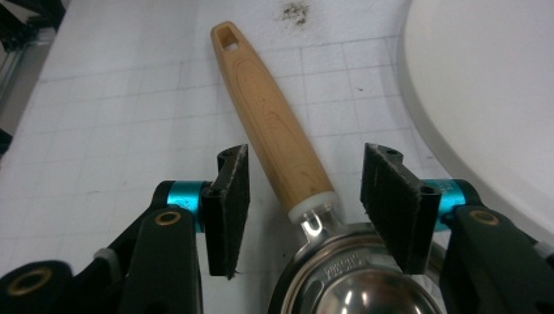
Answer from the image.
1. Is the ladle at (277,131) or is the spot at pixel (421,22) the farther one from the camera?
The spot at pixel (421,22)
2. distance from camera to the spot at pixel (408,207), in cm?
About 6.8 centimeters
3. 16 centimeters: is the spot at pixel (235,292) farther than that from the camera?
No
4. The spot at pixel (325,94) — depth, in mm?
About 146 millimeters
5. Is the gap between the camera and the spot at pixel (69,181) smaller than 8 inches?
Yes
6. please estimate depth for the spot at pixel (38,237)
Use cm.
About 13.2 centimeters
